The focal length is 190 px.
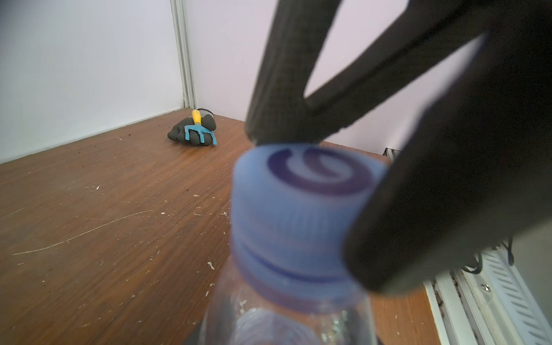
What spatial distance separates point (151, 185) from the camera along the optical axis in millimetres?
344

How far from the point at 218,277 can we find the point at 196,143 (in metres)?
0.34

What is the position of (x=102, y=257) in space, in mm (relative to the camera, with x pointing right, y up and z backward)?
(-209, -77, -231)

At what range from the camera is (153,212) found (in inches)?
11.63

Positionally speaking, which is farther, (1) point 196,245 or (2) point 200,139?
(2) point 200,139

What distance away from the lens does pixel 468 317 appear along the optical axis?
0.734 ft

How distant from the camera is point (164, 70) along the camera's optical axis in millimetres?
608

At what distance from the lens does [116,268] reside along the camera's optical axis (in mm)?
222

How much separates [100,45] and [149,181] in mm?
361

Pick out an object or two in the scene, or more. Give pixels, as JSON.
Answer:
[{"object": "blue cap", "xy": [301, 209]}, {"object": "blue-labelled bottle", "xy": [287, 323]}]

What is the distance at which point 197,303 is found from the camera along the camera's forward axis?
0.20 meters

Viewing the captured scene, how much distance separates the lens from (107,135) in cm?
48.3

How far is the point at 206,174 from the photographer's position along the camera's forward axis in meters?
0.39

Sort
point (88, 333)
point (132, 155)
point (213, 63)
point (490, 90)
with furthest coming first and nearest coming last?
point (213, 63) → point (132, 155) → point (88, 333) → point (490, 90)

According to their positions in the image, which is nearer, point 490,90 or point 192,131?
point 490,90

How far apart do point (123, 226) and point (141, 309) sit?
5.01 inches

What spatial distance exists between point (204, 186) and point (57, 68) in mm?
391

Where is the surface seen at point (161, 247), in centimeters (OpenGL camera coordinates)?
(-14.8, -7.2, -24.9)
